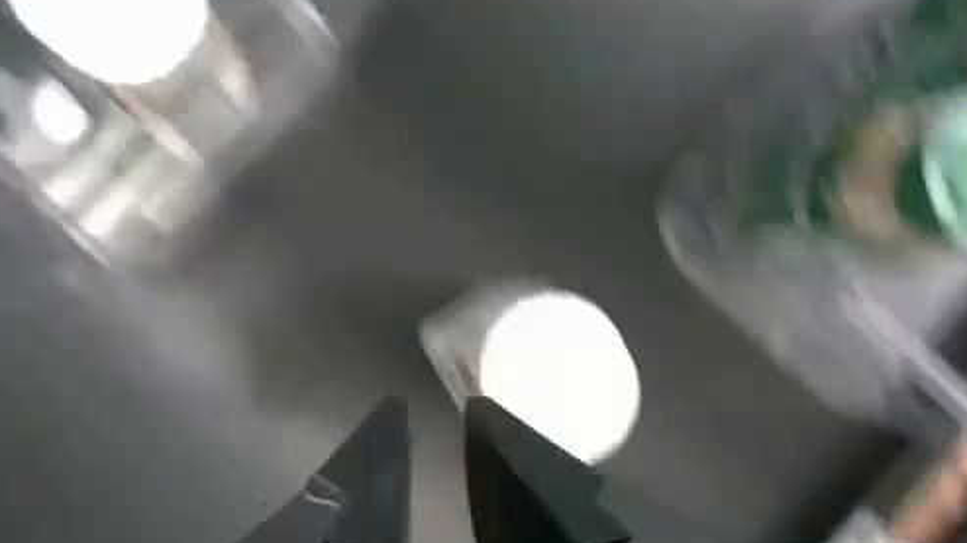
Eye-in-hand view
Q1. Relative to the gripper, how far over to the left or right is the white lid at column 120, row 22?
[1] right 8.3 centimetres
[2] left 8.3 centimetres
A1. [2]

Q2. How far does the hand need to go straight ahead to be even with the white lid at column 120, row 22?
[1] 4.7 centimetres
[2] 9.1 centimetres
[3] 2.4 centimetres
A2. [2]

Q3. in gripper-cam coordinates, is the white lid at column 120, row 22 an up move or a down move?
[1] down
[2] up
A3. [2]

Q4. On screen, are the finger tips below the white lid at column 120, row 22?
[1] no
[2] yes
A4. [2]

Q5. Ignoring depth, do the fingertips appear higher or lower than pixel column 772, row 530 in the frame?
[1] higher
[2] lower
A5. [1]

